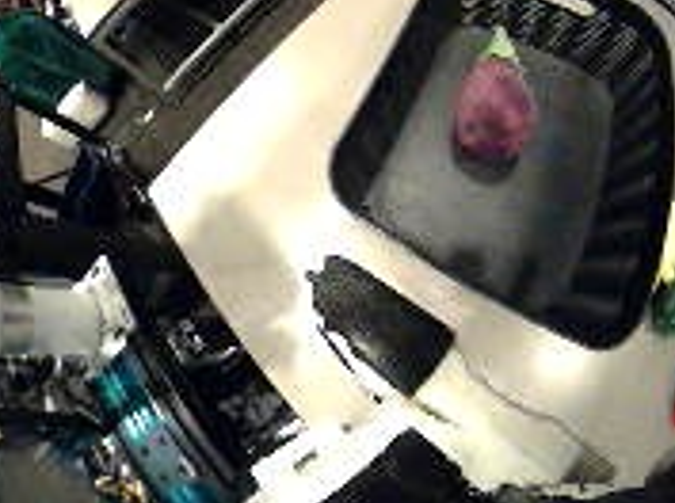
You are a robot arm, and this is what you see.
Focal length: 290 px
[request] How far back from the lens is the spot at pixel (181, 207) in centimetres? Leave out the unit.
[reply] 41.0
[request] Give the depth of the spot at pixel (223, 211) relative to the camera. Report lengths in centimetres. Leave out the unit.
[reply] 39.5
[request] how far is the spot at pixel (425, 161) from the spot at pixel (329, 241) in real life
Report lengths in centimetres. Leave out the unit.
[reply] 15.2
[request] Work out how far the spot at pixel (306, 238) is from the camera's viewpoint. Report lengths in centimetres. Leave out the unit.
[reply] 36.7
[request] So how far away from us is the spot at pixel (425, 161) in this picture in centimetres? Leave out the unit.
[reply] 33.8
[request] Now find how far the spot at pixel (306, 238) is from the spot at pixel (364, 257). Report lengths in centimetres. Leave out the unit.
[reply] 7.5
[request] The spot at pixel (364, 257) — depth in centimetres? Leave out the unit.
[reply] 35.1
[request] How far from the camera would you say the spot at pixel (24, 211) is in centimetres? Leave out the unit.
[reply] 35.8
